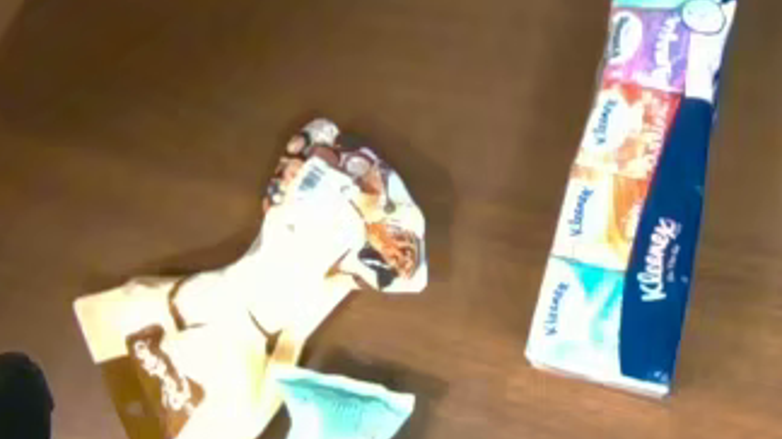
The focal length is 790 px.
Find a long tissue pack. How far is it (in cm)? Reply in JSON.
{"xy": [609, 322], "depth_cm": 39.5}
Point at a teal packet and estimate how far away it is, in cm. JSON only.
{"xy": [351, 416], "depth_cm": 42.8}
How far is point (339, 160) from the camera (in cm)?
48.8
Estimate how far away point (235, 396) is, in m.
0.446
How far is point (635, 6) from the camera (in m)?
0.473
